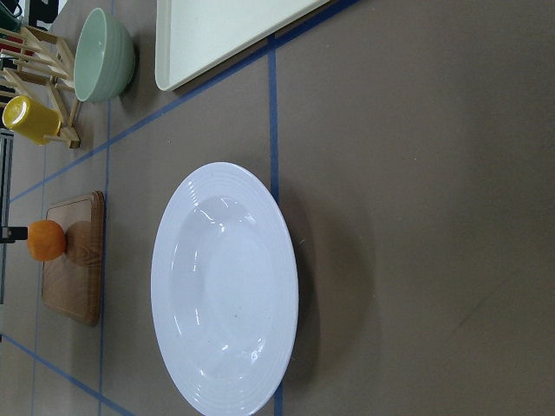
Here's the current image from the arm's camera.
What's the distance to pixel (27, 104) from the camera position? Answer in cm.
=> Maybe 71.9 cm.
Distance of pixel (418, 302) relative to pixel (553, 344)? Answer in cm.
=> Somewhere around 7.4 cm.
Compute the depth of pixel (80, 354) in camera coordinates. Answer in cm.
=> 69.0 cm, roughly.
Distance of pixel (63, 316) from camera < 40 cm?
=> No.
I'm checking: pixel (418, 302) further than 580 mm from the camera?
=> No.
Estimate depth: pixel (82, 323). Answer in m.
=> Somewhere near 0.689 m.
